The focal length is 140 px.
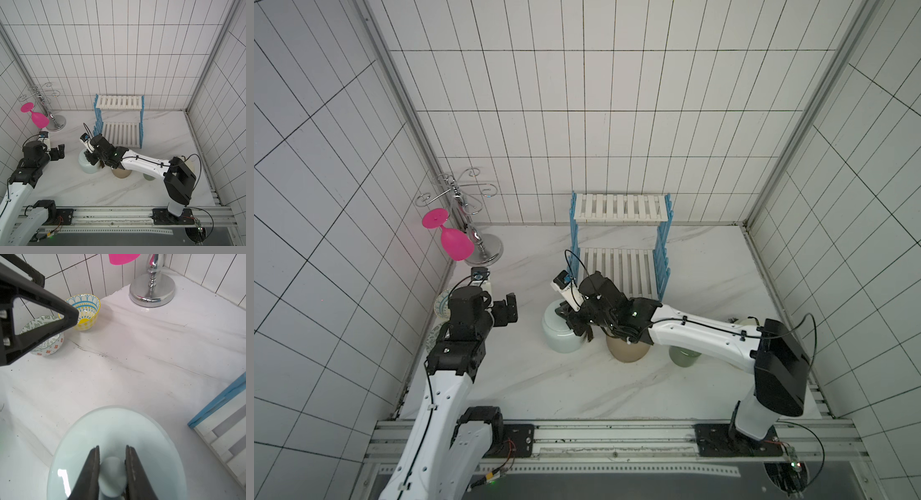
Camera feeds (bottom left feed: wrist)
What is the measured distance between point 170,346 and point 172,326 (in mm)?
70

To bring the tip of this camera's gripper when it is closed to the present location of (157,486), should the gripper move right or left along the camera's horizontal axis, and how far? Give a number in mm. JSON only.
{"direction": "right", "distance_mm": 31}

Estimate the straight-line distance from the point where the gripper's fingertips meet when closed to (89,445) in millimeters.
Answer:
23

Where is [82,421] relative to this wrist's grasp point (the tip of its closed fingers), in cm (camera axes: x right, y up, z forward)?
(-2.8, 1.5, 2.1)

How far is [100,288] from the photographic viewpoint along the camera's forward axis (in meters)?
0.490

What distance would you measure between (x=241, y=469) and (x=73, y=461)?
0.285m

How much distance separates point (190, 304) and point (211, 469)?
418 millimetres

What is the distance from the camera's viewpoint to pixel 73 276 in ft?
1.386

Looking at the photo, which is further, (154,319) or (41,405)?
(154,319)

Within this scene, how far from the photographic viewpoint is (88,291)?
477 millimetres

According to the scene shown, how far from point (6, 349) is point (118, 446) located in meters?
0.115

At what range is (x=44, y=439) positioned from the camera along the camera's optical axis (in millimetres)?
273

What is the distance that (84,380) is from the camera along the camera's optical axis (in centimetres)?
33.6

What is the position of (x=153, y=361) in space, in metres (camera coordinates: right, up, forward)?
(0.074, 0.035, 0.354)

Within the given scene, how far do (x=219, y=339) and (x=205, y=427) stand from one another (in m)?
0.227

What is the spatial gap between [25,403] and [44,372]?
8.3cm

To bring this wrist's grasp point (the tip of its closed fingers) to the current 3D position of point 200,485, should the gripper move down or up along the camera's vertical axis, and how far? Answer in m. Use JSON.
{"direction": "down", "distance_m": 0.115}

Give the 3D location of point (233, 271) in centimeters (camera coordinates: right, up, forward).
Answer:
(32.0, 28.8, 43.0)

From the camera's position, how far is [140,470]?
0.072 m

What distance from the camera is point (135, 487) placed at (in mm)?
64

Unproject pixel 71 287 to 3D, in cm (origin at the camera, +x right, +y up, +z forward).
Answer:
(-17.2, 27.2, 44.0)

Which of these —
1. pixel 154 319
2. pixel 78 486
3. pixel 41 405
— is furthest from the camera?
pixel 154 319

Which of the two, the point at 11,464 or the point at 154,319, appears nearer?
the point at 11,464

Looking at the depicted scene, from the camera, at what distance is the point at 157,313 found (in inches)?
17.30

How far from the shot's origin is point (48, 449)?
26.5cm

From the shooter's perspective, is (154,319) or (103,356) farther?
(154,319)

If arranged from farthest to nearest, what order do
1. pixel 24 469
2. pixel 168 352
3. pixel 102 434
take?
pixel 168 352 > pixel 24 469 > pixel 102 434
